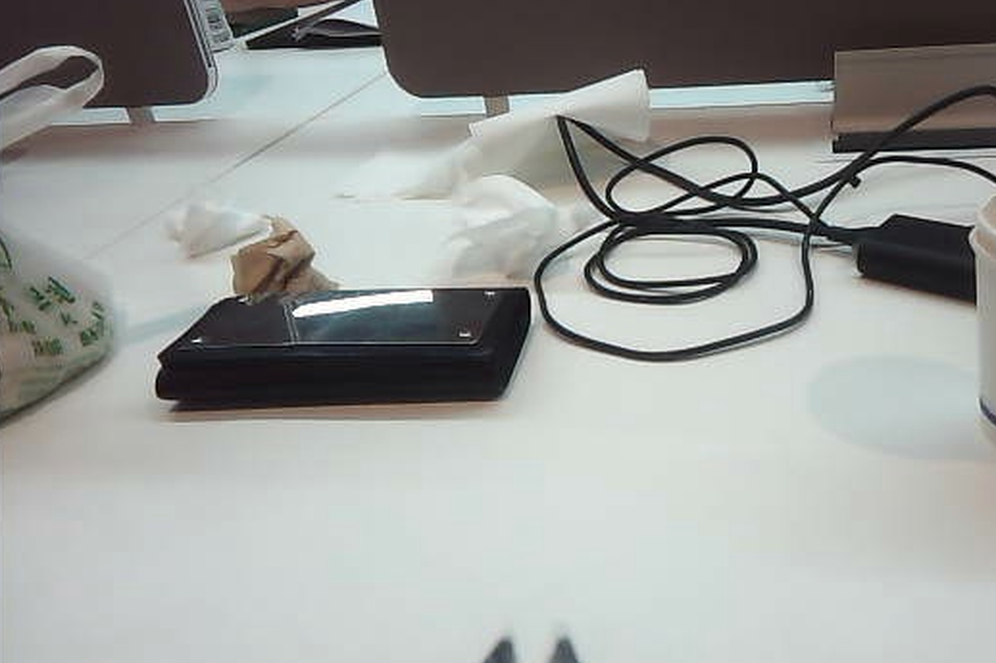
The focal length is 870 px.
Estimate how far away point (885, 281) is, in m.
0.489
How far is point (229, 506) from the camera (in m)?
0.371
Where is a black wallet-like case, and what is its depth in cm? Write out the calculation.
Position in the image: (347, 346)
Endpoints: (161, 352), (526, 343)
Size in pixels = sqrt((526 - 161)^2 + (352 - 343)^2) = 365 px
Real size: about 18.1 cm
Depth = focal length * real size / size in pixels = 870 * 18.1 / 365 = 43.1 cm
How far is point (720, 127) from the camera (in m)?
0.761
